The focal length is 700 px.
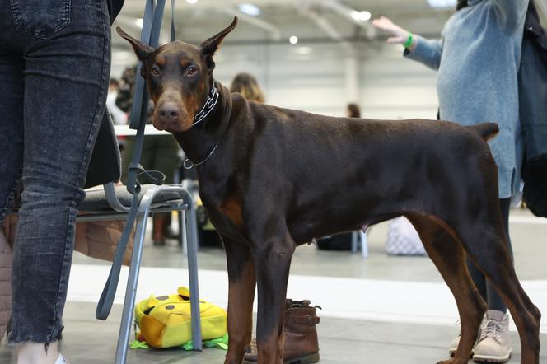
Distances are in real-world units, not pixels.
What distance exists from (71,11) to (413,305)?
2.68m

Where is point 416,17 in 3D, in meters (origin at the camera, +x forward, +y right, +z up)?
(16.38, 3.36, 3.87)

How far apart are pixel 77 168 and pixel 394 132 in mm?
1053

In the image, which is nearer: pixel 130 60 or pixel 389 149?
pixel 389 149

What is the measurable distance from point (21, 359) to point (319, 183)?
39.4 inches

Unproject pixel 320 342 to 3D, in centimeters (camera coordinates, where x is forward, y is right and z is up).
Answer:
(296, 20, -68)

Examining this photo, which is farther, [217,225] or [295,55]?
[295,55]

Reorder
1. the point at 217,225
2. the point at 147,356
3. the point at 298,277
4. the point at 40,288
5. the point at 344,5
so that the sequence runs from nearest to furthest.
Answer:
the point at 40,288, the point at 217,225, the point at 147,356, the point at 298,277, the point at 344,5

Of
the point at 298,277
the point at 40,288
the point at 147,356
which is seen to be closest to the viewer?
the point at 40,288

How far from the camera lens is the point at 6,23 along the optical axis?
169 centimetres

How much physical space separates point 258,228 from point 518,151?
1.35 metres

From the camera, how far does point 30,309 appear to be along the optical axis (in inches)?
66.7

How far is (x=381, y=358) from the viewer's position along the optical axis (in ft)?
8.76

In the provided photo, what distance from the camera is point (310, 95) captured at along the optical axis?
17.9m

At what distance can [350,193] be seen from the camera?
2.23m

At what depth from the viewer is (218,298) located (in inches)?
156

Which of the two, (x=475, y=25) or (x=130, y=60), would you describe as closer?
(x=475, y=25)

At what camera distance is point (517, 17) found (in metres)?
2.68

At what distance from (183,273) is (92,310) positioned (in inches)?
56.9

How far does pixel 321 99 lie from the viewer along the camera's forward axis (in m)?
17.8

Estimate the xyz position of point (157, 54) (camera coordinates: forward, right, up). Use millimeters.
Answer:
(1966, -327, 359)

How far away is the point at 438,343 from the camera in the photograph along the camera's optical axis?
293 centimetres

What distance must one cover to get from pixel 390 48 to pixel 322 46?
5.72 ft
